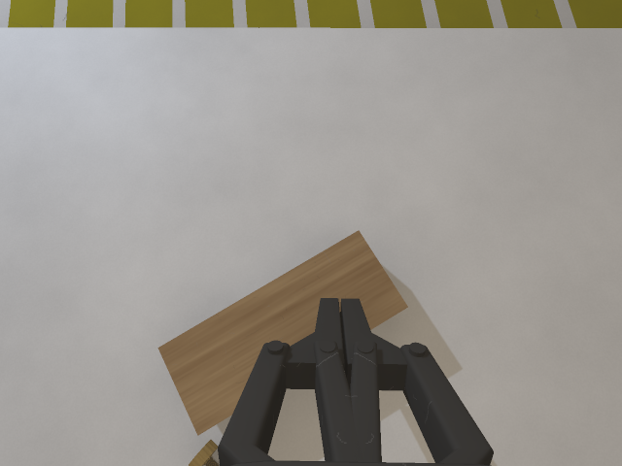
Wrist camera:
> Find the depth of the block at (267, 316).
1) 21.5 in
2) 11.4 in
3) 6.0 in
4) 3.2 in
3) 6.0 in
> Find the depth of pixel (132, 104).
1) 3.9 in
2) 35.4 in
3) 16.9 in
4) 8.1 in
4) 8.1 in
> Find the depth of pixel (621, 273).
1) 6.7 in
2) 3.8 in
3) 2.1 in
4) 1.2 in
1) 6.7 in
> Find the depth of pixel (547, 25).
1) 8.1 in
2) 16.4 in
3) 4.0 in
1) 8.1 in
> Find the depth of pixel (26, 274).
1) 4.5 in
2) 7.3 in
2) 7.3 in
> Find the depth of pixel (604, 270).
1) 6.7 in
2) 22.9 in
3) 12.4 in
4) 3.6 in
1) 6.7 in
